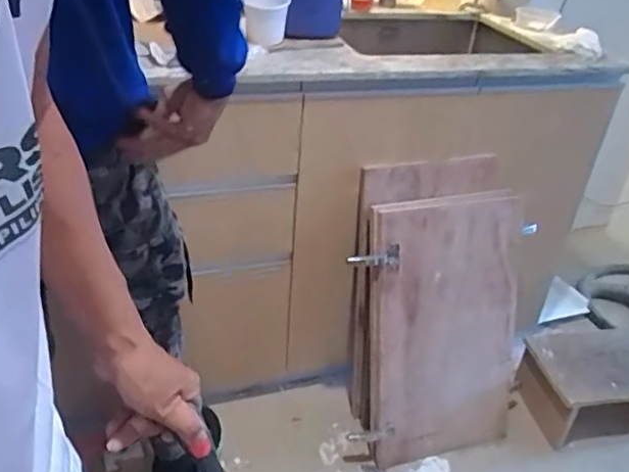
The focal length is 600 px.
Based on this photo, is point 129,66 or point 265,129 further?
point 265,129

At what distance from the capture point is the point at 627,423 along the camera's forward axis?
1484mm

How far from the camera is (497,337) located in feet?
4.515

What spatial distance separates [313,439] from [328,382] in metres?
0.172

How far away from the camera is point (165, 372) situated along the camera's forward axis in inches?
21.31

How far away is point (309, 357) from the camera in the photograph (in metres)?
1.553

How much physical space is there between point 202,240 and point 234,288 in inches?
7.35

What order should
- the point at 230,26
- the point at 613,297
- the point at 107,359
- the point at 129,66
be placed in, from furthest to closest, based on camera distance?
the point at 613,297 > the point at 129,66 > the point at 230,26 > the point at 107,359

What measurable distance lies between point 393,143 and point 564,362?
2.272 ft

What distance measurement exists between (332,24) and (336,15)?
0.067 ft

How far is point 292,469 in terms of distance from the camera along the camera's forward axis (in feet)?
4.540

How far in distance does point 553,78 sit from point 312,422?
95.2cm

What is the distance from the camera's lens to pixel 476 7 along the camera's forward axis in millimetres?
1565

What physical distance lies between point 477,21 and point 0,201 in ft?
4.897

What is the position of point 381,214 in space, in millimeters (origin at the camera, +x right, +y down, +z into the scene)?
(140, -46, 1248)

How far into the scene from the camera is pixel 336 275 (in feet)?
4.517

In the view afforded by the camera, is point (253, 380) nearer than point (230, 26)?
No

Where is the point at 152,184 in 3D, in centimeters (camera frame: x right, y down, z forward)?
(-23.9, -7.6, 88.8)

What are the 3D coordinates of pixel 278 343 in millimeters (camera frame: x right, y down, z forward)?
(-91, 272, 1509)

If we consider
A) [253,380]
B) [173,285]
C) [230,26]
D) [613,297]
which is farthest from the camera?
[613,297]

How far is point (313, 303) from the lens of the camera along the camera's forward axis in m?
1.445

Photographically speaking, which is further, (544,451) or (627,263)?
(627,263)

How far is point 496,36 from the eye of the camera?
4.865 ft
